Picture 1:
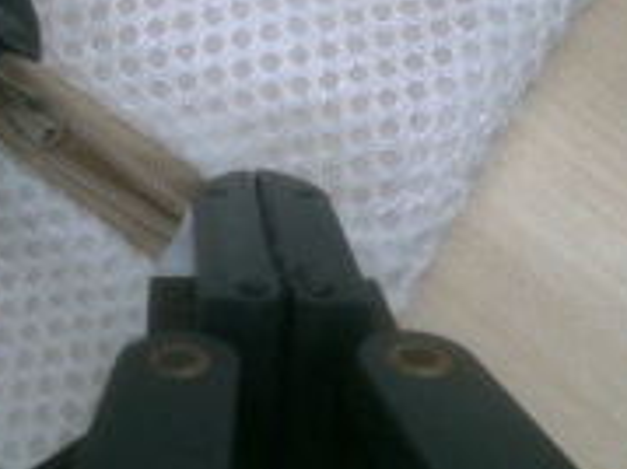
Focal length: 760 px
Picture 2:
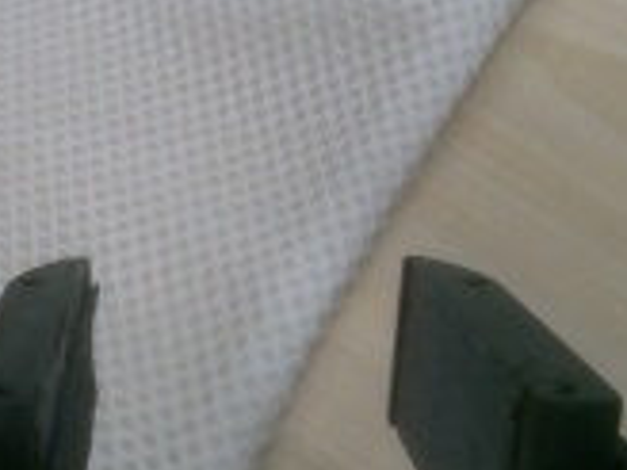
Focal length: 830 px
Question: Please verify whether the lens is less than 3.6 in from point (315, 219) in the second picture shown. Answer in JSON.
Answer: {"result": false}

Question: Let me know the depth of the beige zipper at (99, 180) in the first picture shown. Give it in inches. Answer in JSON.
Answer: {"result_in": 4.3}

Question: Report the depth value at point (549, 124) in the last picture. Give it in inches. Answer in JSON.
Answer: {"result_in": 6.9}

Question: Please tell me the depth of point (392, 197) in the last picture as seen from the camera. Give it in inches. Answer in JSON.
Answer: {"result_in": 6.4}

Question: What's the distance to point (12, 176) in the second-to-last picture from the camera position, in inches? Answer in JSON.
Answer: {"result_in": 4.3}

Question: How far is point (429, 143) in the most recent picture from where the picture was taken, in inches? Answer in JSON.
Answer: {"result_in": 6.7}

